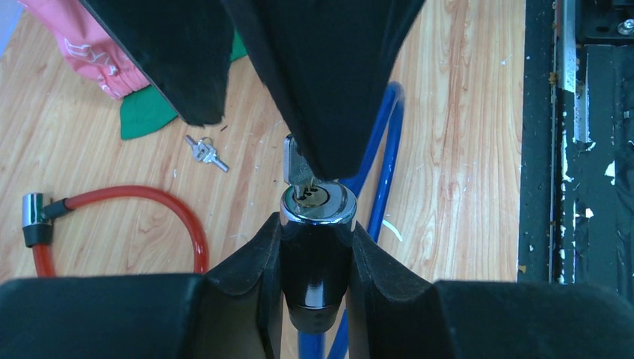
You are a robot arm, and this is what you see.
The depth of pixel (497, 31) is 33.3 cm.
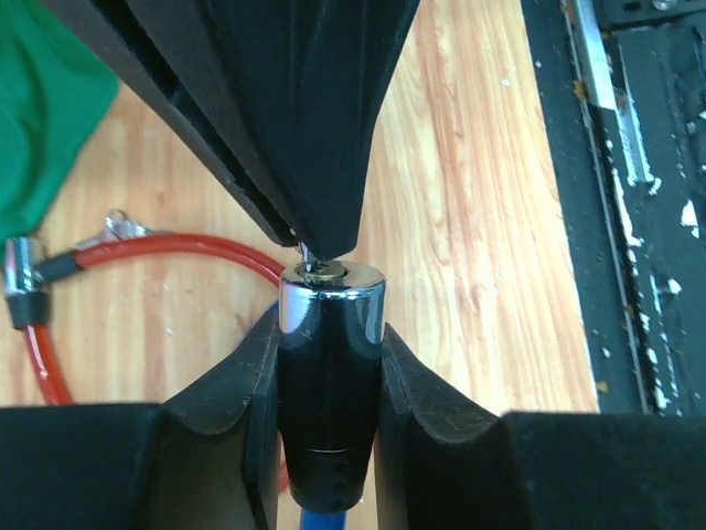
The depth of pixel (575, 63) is 31.7 cm.
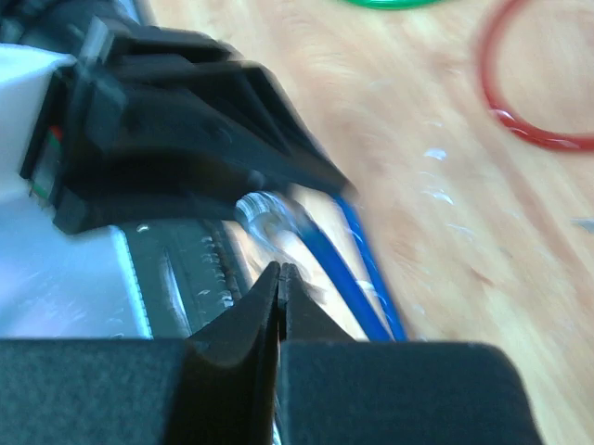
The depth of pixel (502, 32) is 34.8 cm.
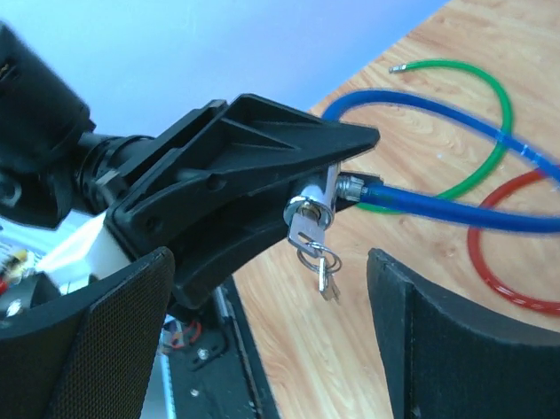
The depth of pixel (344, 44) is 73.3 cm.
